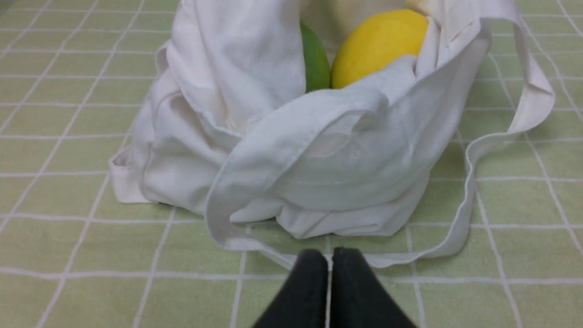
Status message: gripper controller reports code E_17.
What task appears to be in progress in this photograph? Handling items in a cloth bag
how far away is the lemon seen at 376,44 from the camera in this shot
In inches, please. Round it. 13 inches
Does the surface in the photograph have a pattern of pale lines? Yes, it does.
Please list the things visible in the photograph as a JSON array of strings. ["white cloth bag", "yellow rounded item", "green item", "green surface with pale grid lines", "black gripper"]
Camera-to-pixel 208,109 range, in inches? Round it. 9 inches
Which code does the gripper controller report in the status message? The gripper controller reports code E_17.
